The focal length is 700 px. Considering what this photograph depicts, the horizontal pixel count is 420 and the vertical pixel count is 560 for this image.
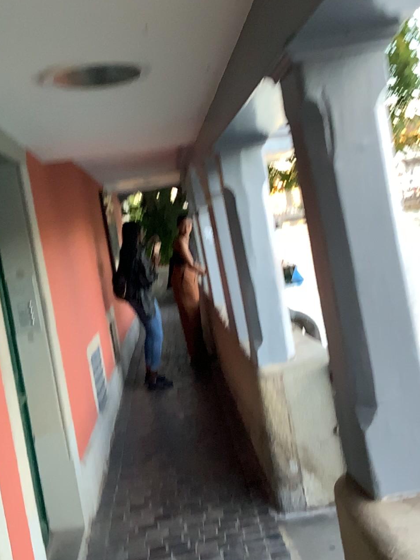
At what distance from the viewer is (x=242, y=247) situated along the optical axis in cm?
357

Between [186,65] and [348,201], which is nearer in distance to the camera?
[348,201]

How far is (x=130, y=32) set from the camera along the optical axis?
6.72ft

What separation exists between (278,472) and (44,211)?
1936 millimetres

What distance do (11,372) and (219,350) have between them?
2.26 meters

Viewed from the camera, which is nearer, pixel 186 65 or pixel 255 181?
pixel 186 65

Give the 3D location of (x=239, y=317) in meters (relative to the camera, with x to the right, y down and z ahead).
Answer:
(0.18, 0.22, 4.26)

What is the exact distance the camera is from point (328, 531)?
3255mm

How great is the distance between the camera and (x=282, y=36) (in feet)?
5.38

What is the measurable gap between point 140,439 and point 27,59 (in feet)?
11.1

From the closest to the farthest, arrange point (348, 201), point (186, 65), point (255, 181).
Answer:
point (348, 201)
point (186, 65)
point (255, 181)

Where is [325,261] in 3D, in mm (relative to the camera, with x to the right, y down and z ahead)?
(291, -48, 1760)

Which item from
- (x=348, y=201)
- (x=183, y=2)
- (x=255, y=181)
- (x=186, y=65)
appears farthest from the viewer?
(x=255, y=181)

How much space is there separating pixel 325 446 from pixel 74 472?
1.34 m

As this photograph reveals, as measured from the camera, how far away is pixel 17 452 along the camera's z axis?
2446 mm

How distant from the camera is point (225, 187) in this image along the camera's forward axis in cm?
360

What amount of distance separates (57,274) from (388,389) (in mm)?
2845

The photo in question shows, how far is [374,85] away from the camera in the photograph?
1695 millimetres

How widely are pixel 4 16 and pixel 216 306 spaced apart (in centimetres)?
291

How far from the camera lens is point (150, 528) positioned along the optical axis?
3578mm

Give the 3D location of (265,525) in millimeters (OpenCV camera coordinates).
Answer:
(272, 1192, 3439)

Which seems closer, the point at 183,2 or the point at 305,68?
the point at 305,68

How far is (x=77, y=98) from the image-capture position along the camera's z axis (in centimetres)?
281
